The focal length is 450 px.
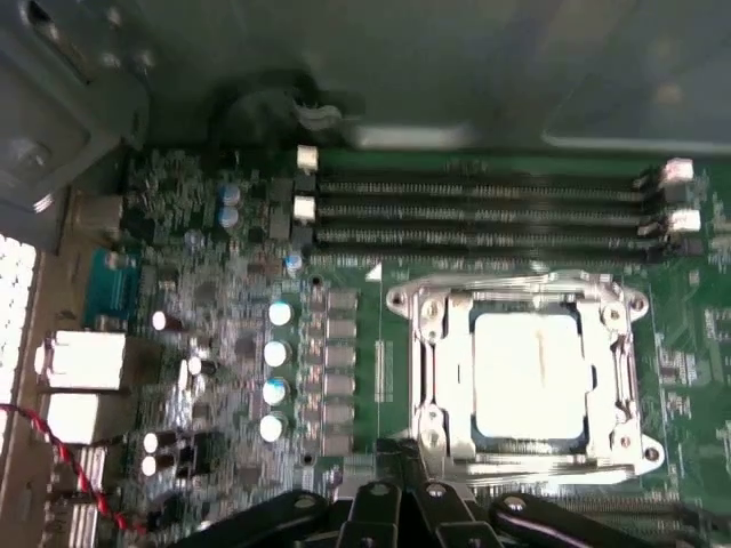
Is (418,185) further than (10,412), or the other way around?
(418,185)

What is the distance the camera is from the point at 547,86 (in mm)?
151

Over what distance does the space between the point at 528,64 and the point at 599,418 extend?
12.4 cm

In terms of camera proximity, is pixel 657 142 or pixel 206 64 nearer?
pixel 206 64

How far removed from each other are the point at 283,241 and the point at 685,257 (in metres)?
0.163

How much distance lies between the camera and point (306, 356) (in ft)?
0.561

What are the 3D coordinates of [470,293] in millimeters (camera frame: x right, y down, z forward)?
(40, 6, 174)

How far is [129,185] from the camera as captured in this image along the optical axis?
0.182 meters

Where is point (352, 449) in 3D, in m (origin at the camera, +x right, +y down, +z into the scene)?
(-0.005, 0.061, 0.163)

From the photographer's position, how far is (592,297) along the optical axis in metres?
0.173

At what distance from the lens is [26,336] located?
5.40 inches

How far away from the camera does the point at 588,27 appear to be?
126 millimetres

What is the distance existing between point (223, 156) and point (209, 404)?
0.100 m

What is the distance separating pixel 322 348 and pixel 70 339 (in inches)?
3.28

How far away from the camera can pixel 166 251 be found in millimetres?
180

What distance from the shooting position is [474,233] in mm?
181

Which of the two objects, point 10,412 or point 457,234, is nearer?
point 10,412
